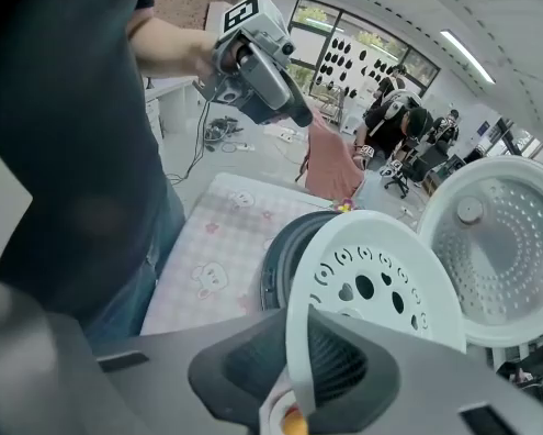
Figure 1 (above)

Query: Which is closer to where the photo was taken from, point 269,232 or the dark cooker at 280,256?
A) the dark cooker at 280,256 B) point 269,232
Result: A
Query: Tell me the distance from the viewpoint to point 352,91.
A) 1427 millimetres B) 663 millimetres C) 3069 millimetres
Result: C
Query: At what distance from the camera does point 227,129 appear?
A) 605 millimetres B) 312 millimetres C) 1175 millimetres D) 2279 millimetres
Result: D
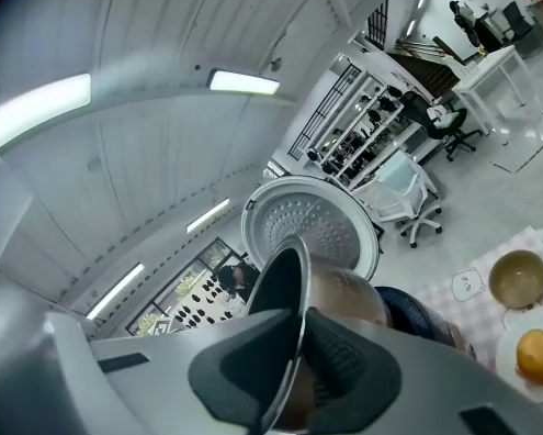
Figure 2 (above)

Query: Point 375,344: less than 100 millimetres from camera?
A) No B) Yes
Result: B
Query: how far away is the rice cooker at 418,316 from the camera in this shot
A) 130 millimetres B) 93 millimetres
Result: A
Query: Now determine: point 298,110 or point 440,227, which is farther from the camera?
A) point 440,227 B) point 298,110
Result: B
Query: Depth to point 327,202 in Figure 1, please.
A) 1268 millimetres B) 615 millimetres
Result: B
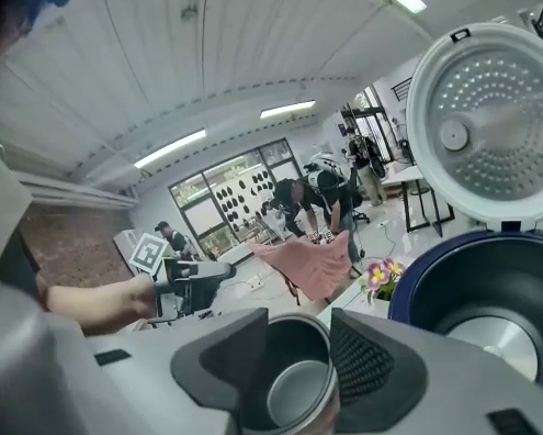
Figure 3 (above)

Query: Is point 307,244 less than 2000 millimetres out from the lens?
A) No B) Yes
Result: B
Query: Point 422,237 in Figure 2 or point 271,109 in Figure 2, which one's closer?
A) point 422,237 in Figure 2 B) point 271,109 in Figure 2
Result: A
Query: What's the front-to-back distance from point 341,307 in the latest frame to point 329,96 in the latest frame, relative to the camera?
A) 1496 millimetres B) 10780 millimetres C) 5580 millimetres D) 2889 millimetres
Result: D
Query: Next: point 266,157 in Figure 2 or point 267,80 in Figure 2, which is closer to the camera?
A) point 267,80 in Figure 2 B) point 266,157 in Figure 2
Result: A
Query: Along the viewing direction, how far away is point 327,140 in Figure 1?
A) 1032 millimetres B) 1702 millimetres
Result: A
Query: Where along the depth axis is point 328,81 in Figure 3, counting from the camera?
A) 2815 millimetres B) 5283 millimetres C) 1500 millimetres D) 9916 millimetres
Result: A
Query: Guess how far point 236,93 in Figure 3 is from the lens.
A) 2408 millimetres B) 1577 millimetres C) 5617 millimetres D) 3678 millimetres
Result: A
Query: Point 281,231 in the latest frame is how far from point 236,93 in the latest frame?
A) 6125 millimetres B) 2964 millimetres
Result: B
